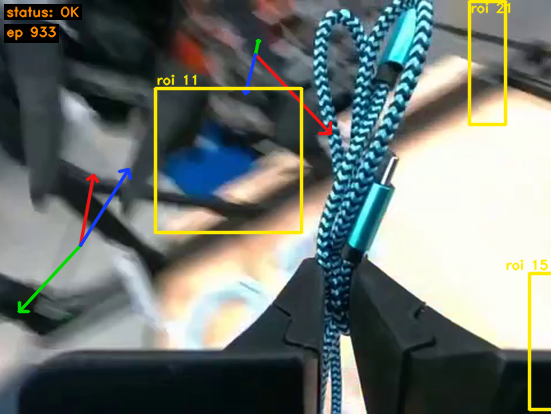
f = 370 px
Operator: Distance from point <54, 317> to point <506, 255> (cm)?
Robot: About 77.0 cm
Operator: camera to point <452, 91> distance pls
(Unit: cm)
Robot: About 67.9 cm
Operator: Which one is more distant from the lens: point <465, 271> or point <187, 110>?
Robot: Point <465, 271>
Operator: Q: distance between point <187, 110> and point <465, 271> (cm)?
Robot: About 38.0 cm
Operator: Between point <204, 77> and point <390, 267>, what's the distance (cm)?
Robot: About 37.0 cm
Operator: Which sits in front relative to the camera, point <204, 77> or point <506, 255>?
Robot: Point <204, 77>
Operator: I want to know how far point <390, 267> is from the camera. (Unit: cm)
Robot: About 48.2 cm
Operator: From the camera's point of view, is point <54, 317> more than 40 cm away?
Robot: Yes
